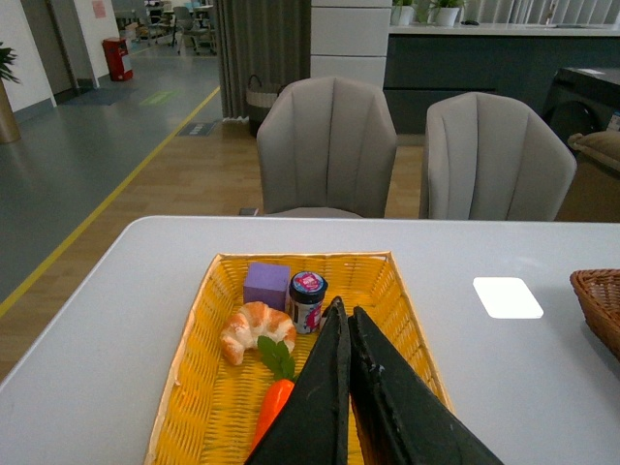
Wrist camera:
### Need depth of the yellow tray at (198, 329) from the camera.
0.47 m

### What distance is there between the yellow tray at (198, 329) and the spot at pixel (557, 317)?
0.52 m

### How far would I have to move to get from the spot at pixel (354, 145) to the spot at pixel (429, 166) in a straight line?
0.25 m

### What's the camera depth reading for the spot at pixel (178, 307)?
0.59 m

### Distance of the spot at pixel (496, 398) from the lens?
0.46 m

### Camera distance of the spot at pixel (557, 317)?
0.58 m

### Which one is closer to the lens, the spot at pixel (132, 450) or the spot at pixel (429, 166), in this image?
the spot at pixel (132, 450)

